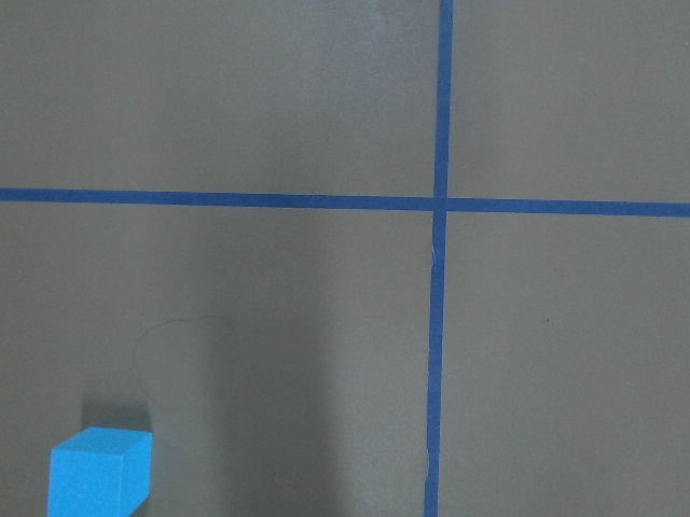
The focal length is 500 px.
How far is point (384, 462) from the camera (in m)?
0.379
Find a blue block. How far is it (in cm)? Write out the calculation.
Pixel: (101, 465)
Opposite edges: (51, 472), (149, 472)
Span in pixels = 149 − 51 = 98 px
Real span ≈ 6.6 cm
Distance from the camera = focal length × real span ÷ span in pixels = 500 × 6.6 ÷ 98 = 33.7 cm
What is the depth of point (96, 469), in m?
0.339
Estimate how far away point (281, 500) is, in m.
0.381
